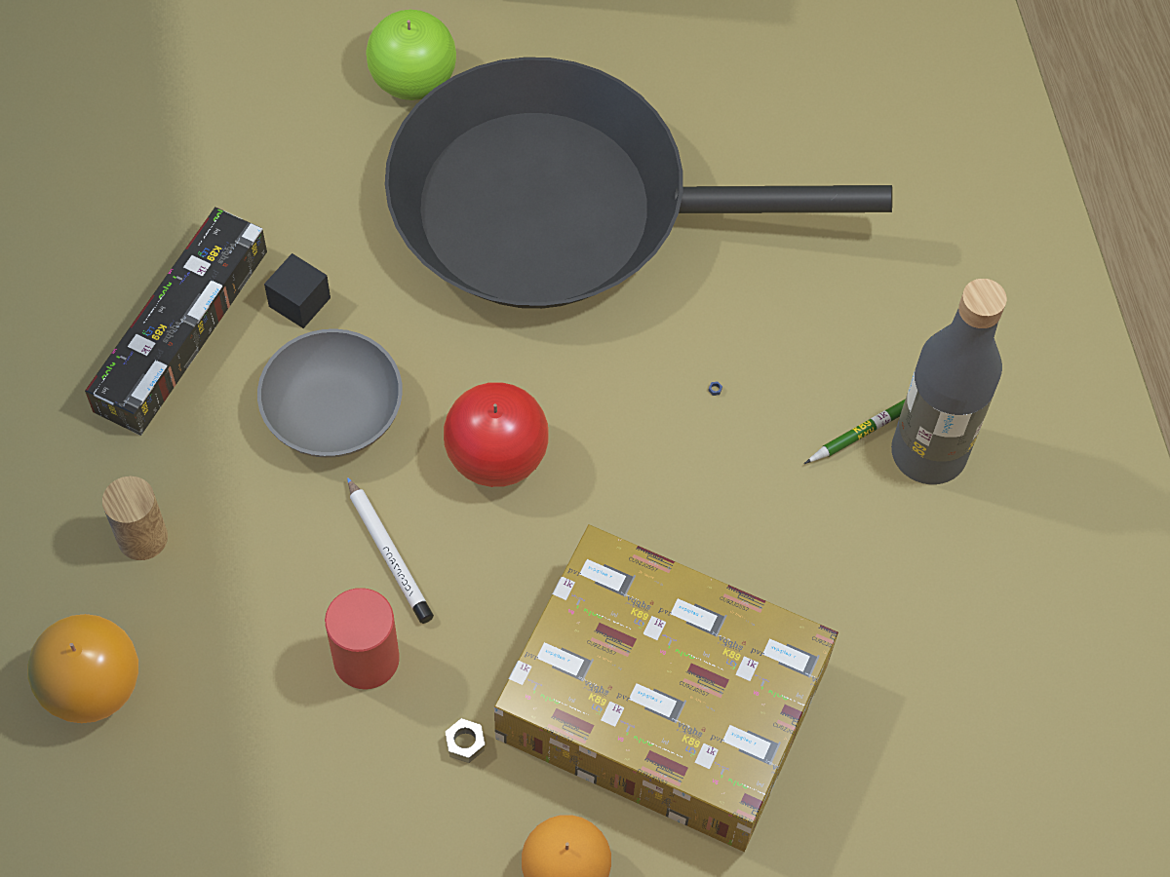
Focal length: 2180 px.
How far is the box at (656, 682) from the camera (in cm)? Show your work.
Actual size ≈ 19.8 cm
Opposite edges: (535, 628), (792, 742)
Size in pixels = √((792 - 535)² + (742 - 628)²) = 281 px
Distance = focal length × actual size / size in pixels = 2180 × 19.8 / 281 = 153.6 cm
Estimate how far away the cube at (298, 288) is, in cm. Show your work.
Actual size ≈ 4.6 cm
Opposite edges: (278, 312), (316, 268)
Size in pixels = √((316 - 278)² + (312 - 268)²) = 58 px
Distance = focal length × actual size / size in pixels = 2180 × 4.6 / 58 = 172.9 cm
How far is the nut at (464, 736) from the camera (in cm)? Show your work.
Actual size ≈ 3.2 cm
Opposite edges: (461, 719), (469, 762)
Size in pixels = √((469 - 461)² + (762 - 719)²) = 44 px
Distance = focal length × actual size / size in pixels = 2180 × 3.2 / 44 = 158.5 cm
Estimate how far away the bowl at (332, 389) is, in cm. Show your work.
Actual size ≈ 10.9 cm
Opposite edges: (281, 441), (379, 344)
Size in pixels = √((379 - 281)² + (441 - 344)²) = 138 px
Distance = focal length × actual size / size in pixels = 2180 × 10.9 / 138 = 172.2 cm
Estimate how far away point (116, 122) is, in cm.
182.6
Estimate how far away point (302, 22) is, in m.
1.88
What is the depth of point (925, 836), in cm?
155.9
